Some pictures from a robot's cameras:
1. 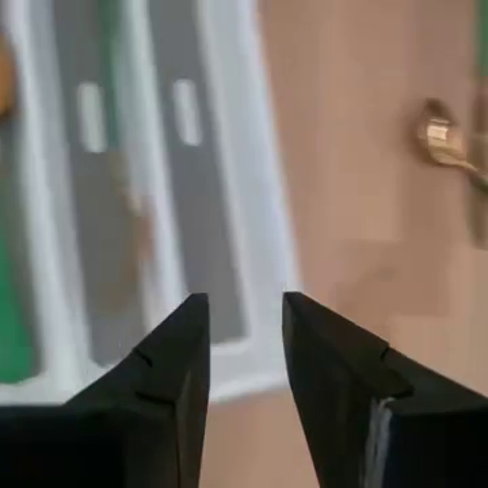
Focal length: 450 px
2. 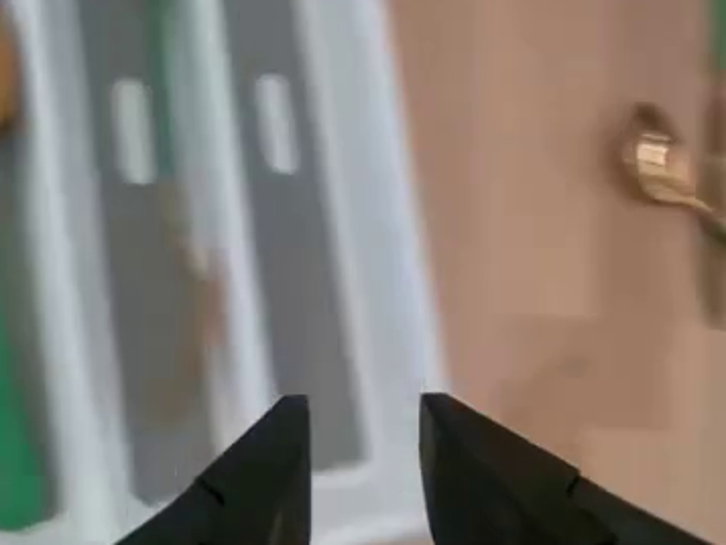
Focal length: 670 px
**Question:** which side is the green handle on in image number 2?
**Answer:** left

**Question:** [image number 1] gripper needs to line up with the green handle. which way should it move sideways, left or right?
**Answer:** left

